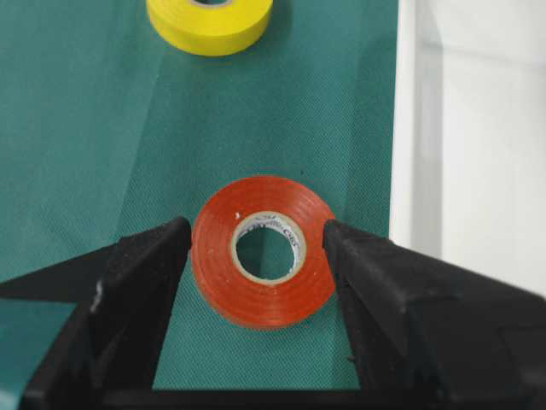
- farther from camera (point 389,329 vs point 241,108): Point 241,108.
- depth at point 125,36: 318mm.
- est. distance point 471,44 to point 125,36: 209mm.
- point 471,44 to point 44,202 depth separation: 64mm.
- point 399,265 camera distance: 108mm.
